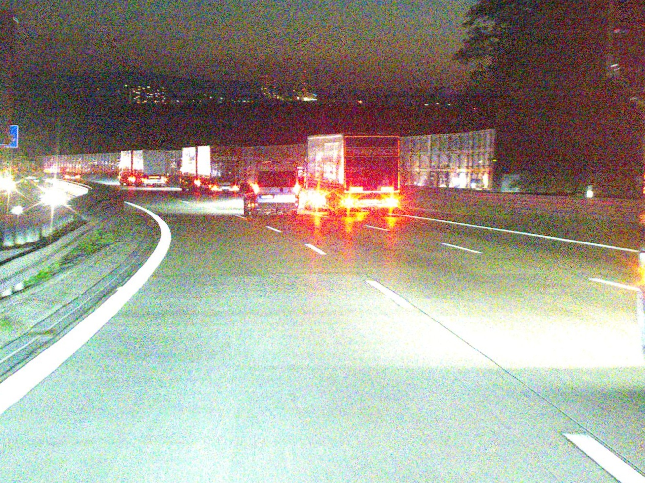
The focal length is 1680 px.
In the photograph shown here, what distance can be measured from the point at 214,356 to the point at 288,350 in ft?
3.03

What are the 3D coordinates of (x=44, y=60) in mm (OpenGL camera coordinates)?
(-3714, 2415, -22428)

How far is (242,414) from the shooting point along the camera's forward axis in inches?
460

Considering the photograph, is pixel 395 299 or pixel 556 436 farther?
pixel 395 299

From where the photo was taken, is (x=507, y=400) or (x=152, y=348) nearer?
(x=507, y=400)

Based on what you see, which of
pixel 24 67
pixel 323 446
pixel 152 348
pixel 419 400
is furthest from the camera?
pixel 24 67

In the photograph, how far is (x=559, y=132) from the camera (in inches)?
3015

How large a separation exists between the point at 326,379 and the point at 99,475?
4.87m

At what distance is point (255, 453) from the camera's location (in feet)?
32.5

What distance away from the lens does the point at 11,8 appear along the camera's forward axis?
73.7ft

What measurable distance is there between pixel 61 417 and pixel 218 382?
7.56 feet

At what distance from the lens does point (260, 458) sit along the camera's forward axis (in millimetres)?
9751

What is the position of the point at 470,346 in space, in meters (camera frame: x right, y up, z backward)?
(1.46, -1.04, -16.73)

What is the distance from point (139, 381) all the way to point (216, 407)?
1812 millimetres

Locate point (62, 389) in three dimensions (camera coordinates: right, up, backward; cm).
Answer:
(-204, -115, -1320)

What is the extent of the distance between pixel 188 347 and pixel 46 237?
367 inches

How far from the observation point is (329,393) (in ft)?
42.4

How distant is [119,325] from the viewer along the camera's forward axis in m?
19.4

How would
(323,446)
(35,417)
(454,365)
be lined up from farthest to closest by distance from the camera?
(454,365), (35,417), (323,446)

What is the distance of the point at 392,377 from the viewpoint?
13989mm

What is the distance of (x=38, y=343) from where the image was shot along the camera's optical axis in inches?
683

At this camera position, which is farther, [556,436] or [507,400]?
[507,400]

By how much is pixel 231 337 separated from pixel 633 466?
8668 millimetres
